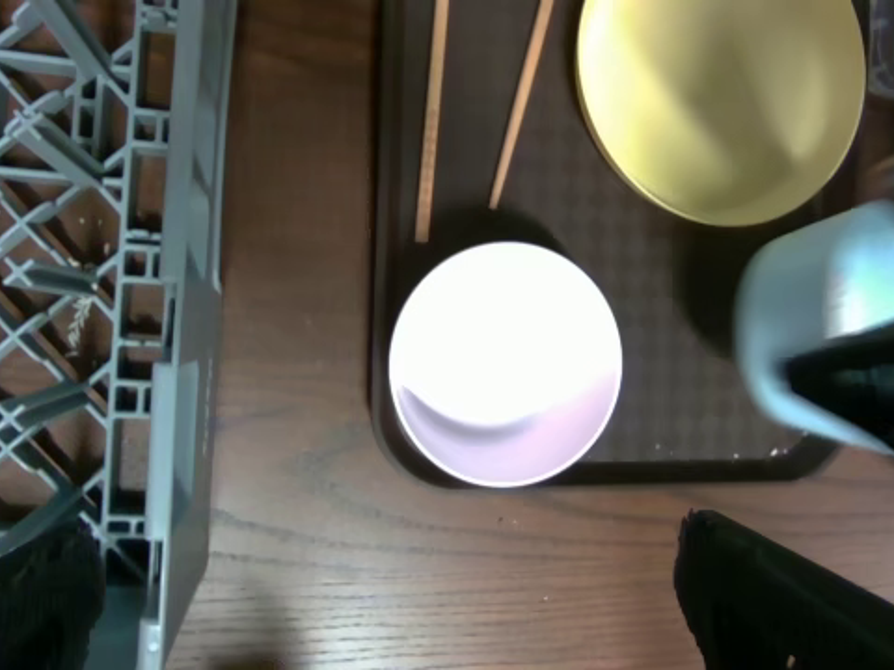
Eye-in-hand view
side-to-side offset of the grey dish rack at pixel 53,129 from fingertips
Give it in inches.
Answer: 5.0 in left
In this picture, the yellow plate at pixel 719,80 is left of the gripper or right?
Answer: right
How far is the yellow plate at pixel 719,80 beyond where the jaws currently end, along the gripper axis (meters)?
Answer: ~0.322 m
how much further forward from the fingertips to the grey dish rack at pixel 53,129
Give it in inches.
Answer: ~6.9 in
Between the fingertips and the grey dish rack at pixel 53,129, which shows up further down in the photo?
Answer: the fingertips
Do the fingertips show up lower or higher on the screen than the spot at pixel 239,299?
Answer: lower
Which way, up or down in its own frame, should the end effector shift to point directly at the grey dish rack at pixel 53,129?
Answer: up
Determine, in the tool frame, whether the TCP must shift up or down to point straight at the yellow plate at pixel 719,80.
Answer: up
